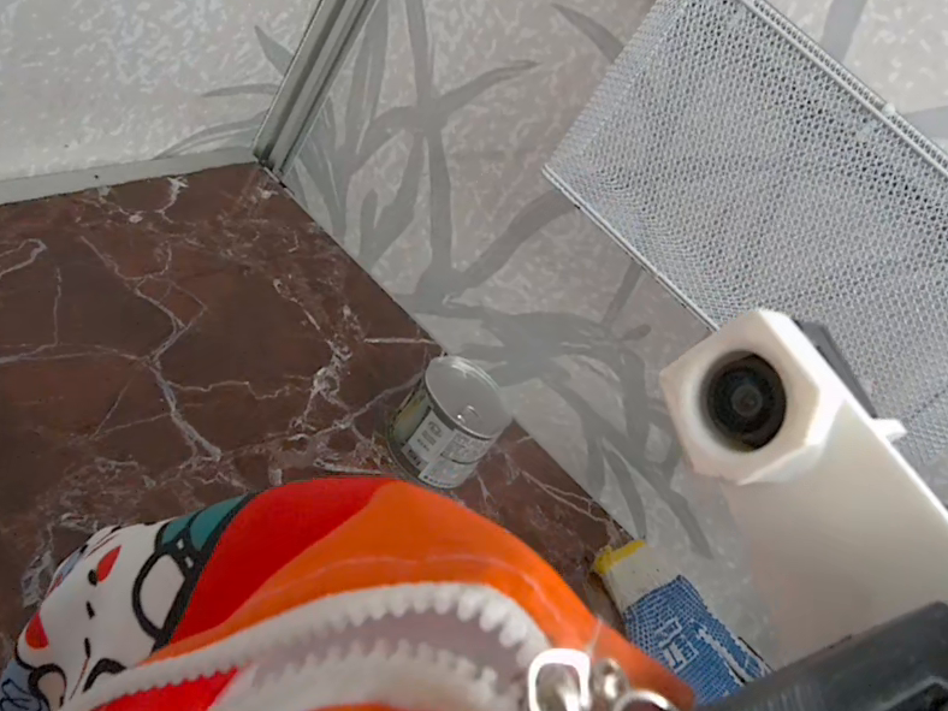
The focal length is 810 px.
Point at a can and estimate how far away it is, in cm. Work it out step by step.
Pixel: (445, 422)
Endpoints: (409, 397), (486, 454)
Size in the image = √((486 - 409)² + (454 - 397)²) = 96 px
Physical size ≈ 6.7 cm
Depth = focal length × physical size / size in the image = 810 × 6.7 / 96 = 56.5 cm
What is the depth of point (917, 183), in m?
0.59
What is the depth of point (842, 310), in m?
0.64
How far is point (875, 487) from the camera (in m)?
0.16
